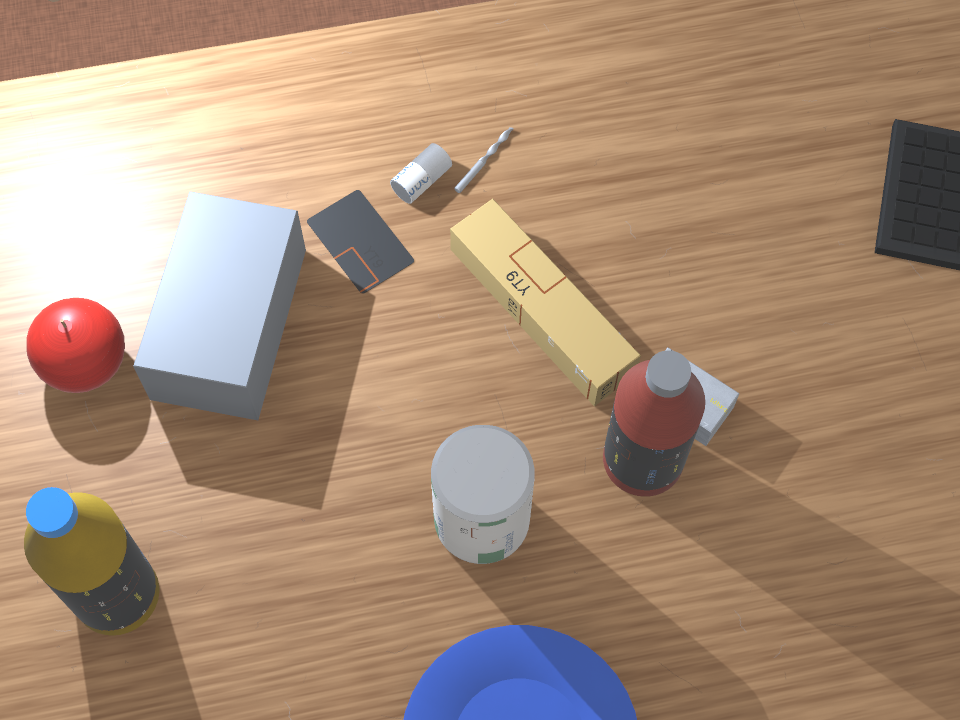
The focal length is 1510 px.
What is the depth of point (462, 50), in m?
1.35
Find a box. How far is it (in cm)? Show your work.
Position in the image: (543, 301)
Opposite edges: (518, 322), (567, 278)
Size in the image = sqrt((567 - 518)^2 + (322 - 278)^2) = 66 px
Physical size: about 5.3 cm
Depth = focal length * physical size / size in the image = 1510 * 5.3 / 66 = 121.3 cm
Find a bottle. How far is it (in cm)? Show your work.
Position in the image: (653, 424)
Opposite edges: (612, 409), (694, 436)
Size in the image = sqrt((694 - 612)^2 + (436 - 409)^2) = 86 px
Physical size: about 6.1 cm
Depth = focal length * physical size / size in the image = 1510 * 6.1 / 86 = 107.1 cm
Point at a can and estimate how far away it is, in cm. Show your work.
Position in the image: (482, 493)
Opposite edges: (432, 494), (532, 494)
Size in the image = 532 - 432 = 100 px
Physical size: about 7.1 cm
Depth = focal length * physical size / size in the image = 1510 * 7.1 / 100 = 107.2 cm
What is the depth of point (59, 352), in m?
1.16
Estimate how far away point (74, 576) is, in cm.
100.4
